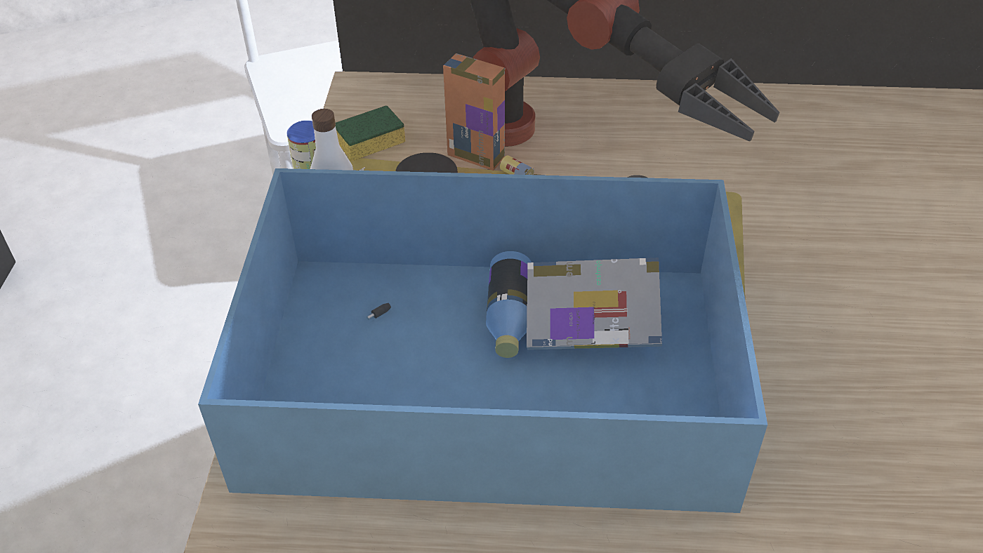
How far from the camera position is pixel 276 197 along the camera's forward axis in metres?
1.320

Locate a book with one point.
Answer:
(593, 304)

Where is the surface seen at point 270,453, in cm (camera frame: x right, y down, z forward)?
(-24.8, 19.9, 111.2)

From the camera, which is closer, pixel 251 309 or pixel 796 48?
pixel 251 309

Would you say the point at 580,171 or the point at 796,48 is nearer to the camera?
the point at 580,171

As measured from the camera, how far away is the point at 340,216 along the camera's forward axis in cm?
138.1

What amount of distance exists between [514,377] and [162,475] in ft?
4.277

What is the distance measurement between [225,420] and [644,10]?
1.117 m

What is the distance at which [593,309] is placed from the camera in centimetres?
128.5

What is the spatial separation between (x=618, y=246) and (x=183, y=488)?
4.382ft

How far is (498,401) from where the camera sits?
1263 millimetres

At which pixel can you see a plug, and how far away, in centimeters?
(379, 311), 136.1 centimeters

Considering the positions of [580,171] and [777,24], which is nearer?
[580,171]

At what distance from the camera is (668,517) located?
3.759ft

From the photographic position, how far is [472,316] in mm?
1367

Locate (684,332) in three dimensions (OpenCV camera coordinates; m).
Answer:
(0.263, 0.076, 1.343)

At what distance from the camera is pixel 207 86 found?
3392mm

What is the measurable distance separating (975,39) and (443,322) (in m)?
1.148

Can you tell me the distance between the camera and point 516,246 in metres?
1.405
